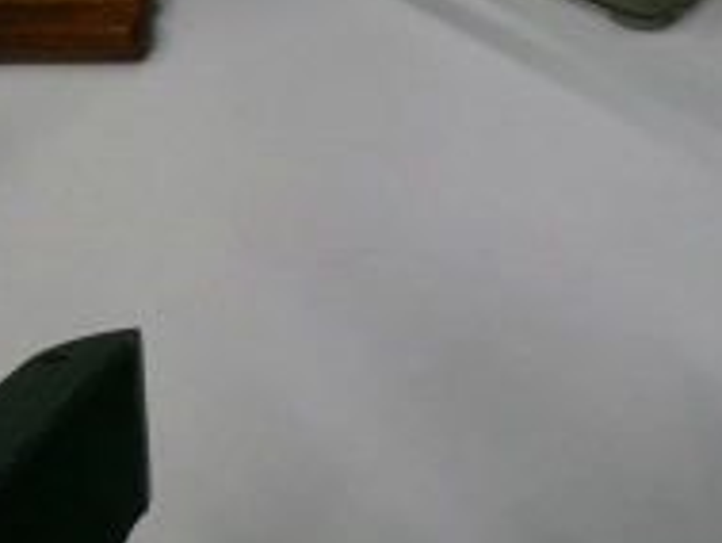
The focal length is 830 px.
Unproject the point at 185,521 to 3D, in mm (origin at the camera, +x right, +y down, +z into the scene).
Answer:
(-29, 41, 136)

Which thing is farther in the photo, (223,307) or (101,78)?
(101,78)

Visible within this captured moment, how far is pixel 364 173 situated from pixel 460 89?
0.119 feet

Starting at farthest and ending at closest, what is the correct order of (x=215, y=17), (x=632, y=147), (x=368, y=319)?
(x=215, y=17) > (x=632, y=147) > (x=368, y=319)

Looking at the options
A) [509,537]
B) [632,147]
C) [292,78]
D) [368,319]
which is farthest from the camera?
[292,78]

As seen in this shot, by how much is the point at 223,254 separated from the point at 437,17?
95mm

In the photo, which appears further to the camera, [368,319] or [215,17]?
[215,17]

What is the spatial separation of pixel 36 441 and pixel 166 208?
0.122 metres

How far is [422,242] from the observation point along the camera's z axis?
17.2cm

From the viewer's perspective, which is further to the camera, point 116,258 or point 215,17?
point 215,17

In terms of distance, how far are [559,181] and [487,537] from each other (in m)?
0.083

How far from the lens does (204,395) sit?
6.01 inches

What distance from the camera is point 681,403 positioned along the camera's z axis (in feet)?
0.463

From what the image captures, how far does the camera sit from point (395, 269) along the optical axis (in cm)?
16.8

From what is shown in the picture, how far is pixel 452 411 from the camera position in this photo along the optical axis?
0.476 ft

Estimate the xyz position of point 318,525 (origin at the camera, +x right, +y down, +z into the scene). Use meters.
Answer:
(-0.007, 0.041, 0.133)

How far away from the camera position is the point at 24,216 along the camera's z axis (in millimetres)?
190

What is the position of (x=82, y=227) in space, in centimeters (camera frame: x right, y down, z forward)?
(-6.1, -0.9, 18.6)

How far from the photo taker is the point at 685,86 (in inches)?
7.80

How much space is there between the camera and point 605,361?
149 mm

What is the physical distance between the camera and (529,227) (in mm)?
172

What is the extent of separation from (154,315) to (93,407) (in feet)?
0.300

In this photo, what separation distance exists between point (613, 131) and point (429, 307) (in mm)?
66
